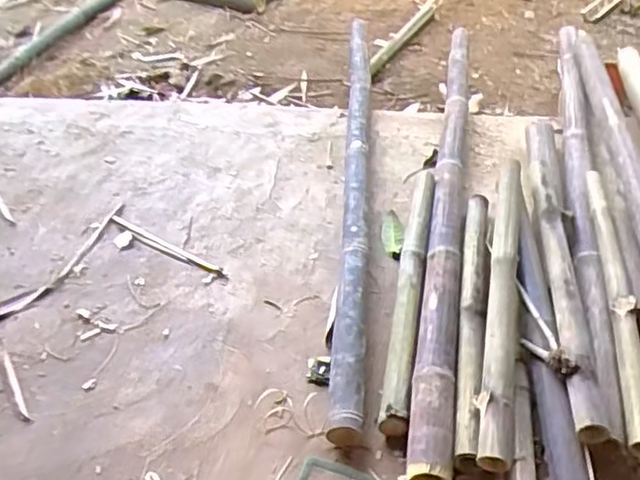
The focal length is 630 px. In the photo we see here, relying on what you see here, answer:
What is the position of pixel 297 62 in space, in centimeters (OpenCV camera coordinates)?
(-8.2, -65.6, 235.5)

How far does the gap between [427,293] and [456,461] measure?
329 mm

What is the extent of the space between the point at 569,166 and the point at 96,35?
1935mm

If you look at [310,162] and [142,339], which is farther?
[310,162]

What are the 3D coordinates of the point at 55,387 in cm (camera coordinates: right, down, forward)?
(-46.0, 25.7, 113.0)

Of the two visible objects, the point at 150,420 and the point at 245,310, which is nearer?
the point at 150,420

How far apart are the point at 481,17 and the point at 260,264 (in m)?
1.722

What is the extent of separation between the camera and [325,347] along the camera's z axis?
1.152 meters

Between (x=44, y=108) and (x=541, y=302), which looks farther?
(x=44, y=108)

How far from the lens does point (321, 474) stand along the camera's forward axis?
3.156 ft

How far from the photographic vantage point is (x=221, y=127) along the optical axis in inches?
67.36

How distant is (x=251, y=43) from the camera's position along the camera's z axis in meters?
2.460

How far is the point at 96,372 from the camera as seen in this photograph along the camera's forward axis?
114.7 centimetres

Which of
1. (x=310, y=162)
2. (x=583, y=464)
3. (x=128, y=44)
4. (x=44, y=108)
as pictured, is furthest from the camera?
(x=128, y=44)

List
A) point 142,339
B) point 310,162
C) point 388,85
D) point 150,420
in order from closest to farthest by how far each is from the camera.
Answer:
point 150,420
point 142,339
point 310,162
point 388,85

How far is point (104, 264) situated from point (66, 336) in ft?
0.632

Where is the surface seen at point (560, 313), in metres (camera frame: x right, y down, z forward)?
(0.405, 0.123, 1.048)

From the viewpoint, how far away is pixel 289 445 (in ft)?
3.313

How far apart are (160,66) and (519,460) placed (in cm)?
198.4

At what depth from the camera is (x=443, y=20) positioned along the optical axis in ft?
8.319

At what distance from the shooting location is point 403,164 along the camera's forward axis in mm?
1576

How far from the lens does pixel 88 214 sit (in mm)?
1447

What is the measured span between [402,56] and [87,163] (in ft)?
4.208
